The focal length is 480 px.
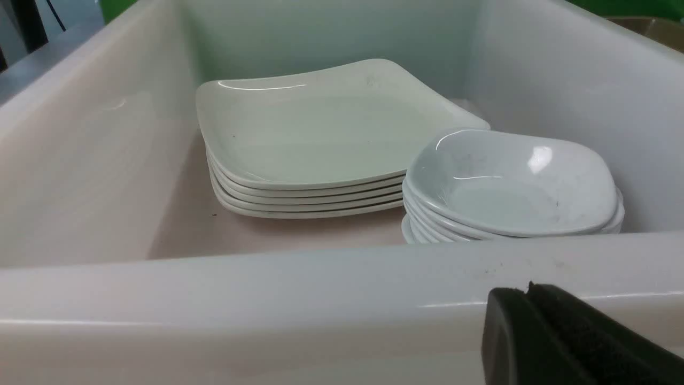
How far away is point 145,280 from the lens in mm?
134

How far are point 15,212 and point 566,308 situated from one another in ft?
0.77

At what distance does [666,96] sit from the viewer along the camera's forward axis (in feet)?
0.96

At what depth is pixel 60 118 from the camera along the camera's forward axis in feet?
0.89

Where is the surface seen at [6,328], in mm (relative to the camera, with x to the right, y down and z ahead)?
(-87, 33, 124)

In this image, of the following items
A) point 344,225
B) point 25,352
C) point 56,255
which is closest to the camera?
point 25,352

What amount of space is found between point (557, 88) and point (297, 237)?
250 mm

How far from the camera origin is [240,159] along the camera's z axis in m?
0.42

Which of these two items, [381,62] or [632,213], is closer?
[632,213]

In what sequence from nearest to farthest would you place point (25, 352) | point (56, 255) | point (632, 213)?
1. point (25, 352)
2. point (56, 255)
3. point (632, 213)

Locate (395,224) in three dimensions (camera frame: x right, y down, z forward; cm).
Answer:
(4.1, 2.1, 39.0)

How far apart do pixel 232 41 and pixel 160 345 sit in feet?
1.61

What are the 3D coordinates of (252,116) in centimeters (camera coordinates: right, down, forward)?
(-9.3, -8.4, 49.3)

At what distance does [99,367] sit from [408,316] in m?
0.08

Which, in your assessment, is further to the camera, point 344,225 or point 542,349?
point 344,225

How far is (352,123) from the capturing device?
1.599 ft

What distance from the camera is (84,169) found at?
29.3 cm

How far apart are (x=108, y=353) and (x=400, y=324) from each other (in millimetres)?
76

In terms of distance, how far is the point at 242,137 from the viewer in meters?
0.46

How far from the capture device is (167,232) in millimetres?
394

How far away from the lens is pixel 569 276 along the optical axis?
12.9 centimetres

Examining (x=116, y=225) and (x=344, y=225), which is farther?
(x=344, y=225)

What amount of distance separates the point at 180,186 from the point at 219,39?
20.0 centimetres
